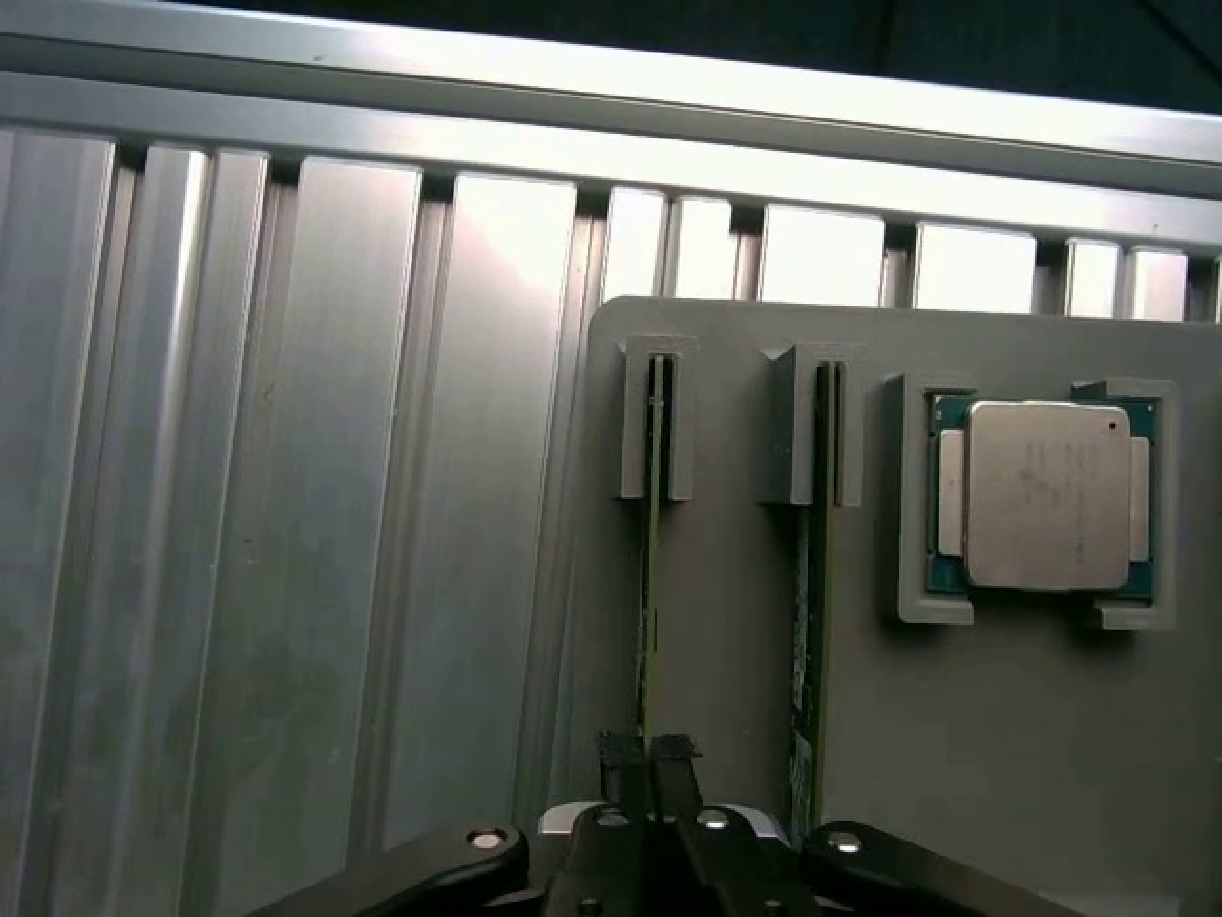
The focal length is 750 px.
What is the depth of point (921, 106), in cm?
19.5
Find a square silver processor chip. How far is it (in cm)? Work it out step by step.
Position in the image: (1045, 530)
Edge pixels: (1046, 591), (1049, 404)
Apparent size = sqrt((1049 - 1046)^2 + (591 - 404)^2) = 187 px
Real size ≈ 4.2 cm
Depth = focal length * real size / apparent size = 750 * 4.2 / 187 = 16.8 cm
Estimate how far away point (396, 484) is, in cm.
19.0
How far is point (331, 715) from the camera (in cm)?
18.6
